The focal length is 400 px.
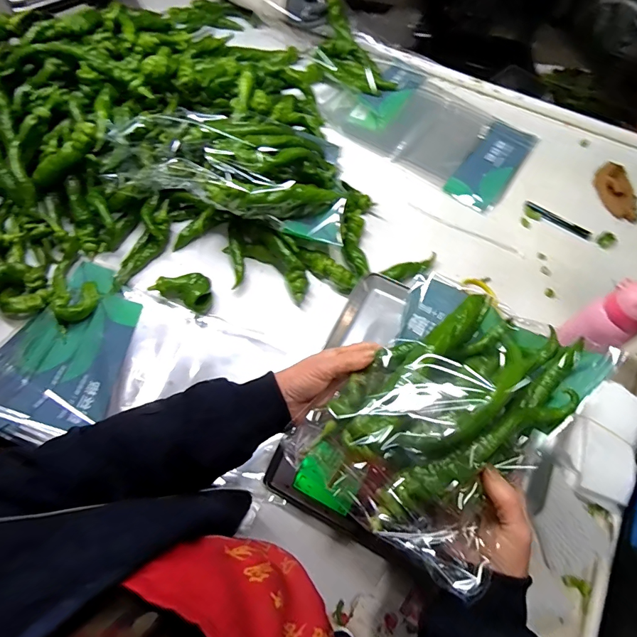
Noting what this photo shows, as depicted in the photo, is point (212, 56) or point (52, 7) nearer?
point (212, 56)

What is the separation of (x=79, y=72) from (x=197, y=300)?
1.525ft

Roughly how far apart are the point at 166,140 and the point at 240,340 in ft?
1.367

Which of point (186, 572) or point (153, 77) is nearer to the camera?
point (186, 572)

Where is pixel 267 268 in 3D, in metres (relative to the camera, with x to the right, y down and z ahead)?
(-0.099, -0.098, 0.785)

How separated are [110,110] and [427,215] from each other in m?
0.638

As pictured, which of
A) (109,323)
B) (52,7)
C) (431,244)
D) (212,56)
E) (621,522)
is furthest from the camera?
(52,7)

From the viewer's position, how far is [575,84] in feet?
7.035

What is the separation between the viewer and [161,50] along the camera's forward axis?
913mm

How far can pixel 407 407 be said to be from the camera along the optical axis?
372 millimetres

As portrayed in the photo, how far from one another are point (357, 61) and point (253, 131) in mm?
491

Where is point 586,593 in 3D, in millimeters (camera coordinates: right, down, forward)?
(366, 377, 552)

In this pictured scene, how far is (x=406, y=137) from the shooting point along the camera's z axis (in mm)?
975

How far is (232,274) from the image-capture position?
773 millimetres

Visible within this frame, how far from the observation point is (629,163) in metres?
0.911

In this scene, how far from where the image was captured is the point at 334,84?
100.3cm

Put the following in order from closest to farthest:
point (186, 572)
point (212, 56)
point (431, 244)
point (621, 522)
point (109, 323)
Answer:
point (186, 572) < point (621, 522) < point (109, 323) < point (431, 244) < point (212, 56)

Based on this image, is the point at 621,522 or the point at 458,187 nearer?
the point at 621,522

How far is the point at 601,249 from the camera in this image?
80.1 cm

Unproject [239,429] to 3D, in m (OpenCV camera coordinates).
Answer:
(-0.081, 0.114, 0.412)

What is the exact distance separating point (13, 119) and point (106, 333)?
1.498 feet

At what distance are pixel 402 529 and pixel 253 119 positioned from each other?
0.689 m

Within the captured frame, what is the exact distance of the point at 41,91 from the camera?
0.779 meters
